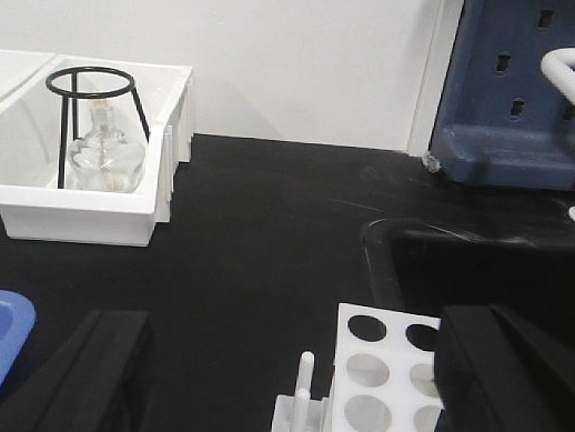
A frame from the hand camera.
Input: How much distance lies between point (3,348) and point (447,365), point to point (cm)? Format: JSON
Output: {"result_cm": 34.4}
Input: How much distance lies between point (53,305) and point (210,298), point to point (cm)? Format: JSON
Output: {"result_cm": 12.5}
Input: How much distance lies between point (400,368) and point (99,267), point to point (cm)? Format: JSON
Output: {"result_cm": 30.4}
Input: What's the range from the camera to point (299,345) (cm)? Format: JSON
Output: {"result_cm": 43.5}
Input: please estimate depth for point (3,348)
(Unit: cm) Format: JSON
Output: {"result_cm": 37.0}
